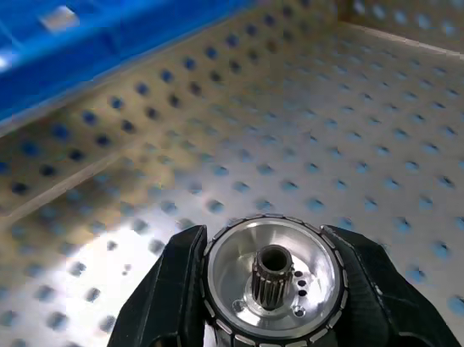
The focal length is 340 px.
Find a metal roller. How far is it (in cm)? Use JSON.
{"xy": [274, 288], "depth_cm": 7.5}
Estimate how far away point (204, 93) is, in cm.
19.8
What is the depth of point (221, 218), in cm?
14.3
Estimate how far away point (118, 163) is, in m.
0.171
